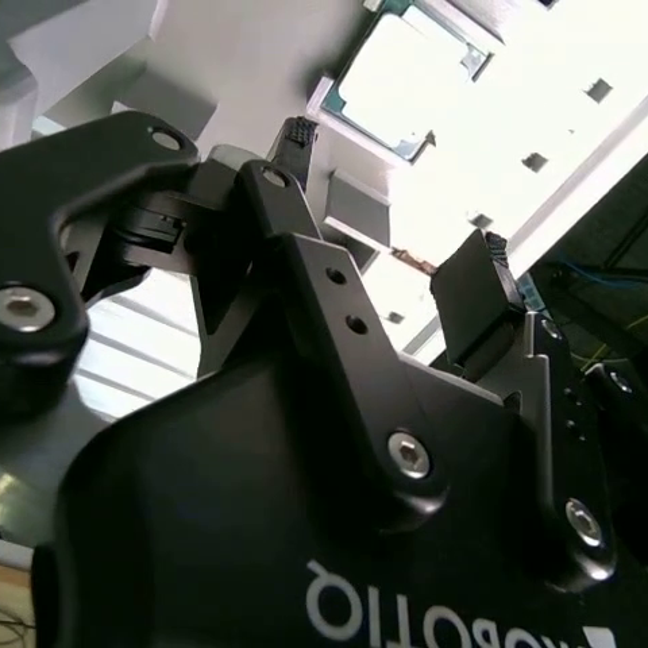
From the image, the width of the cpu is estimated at 4.4 cm.
